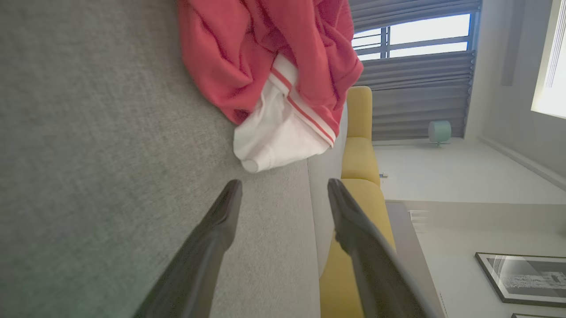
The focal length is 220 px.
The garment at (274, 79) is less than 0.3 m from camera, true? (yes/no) yes
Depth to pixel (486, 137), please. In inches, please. 122.1
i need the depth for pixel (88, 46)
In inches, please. 3.0
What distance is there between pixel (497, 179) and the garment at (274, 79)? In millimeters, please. 2853
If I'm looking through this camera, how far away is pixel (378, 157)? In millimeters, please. 2978
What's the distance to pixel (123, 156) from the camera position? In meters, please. 0.091
